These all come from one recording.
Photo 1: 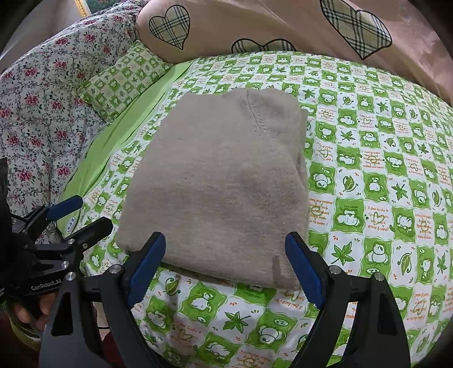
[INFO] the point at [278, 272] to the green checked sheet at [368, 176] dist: 0.170 metres
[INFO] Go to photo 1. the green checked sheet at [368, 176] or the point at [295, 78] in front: the green checked sheet at [368, 176]
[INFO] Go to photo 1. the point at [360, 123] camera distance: 0.219 metres
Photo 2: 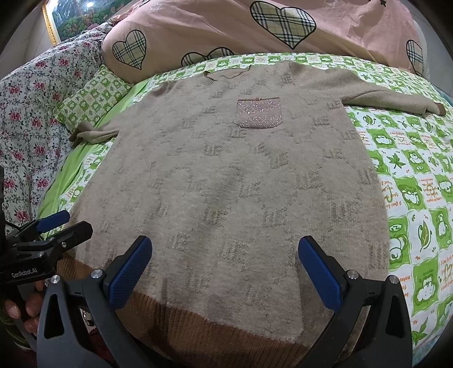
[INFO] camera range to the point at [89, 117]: 0.518 metres
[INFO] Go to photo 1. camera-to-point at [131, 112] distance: 0.468 metres
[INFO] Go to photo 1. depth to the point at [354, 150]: 0.201 metres
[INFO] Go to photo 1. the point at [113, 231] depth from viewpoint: 0.232 metres
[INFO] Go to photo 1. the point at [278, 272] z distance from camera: 0.132 metres
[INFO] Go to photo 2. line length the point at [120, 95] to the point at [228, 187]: 0.737 metres
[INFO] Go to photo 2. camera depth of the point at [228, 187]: 0.173 metres
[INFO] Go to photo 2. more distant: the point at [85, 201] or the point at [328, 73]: the point at [328, 73]
